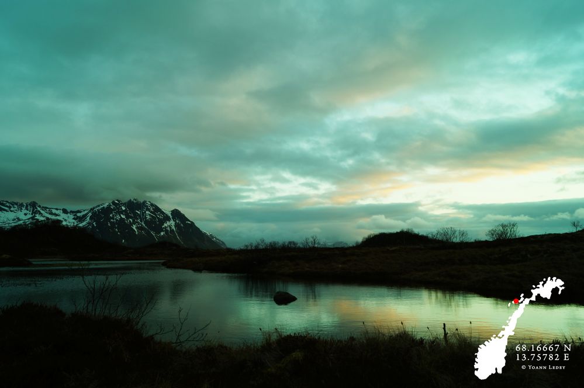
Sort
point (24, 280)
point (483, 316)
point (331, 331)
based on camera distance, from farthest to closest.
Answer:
point (24, 280), point (483, 316), point (331, 331)

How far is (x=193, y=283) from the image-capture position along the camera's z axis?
181ft

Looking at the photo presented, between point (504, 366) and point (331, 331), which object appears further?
point (331, 331)

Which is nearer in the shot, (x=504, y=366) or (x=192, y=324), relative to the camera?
(x=504, y=366)

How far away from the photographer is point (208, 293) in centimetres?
4222

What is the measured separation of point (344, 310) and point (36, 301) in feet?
89.8

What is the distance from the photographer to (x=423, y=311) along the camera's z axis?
1140 inches

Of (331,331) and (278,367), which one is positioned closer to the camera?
(278,367)

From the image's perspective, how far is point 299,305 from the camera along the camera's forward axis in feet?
106

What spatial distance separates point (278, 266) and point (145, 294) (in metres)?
38.6

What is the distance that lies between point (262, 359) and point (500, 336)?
47.0 feet

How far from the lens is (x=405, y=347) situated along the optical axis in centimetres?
1206

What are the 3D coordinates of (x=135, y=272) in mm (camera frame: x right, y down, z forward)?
(-34992, 17627, 77938)

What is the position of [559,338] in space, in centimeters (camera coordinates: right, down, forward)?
(1445, 781, 1877)

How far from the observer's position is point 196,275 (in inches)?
2847

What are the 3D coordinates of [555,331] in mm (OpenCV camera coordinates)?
(16080, 8397, 21203)

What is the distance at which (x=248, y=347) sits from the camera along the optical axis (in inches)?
532

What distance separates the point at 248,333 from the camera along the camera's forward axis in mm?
21297

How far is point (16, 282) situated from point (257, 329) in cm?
4480

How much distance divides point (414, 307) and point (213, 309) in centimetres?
1776

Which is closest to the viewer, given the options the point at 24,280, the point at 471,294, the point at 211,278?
the point at 471,294

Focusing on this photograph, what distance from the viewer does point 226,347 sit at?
14.7 meters

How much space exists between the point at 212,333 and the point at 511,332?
17543mm
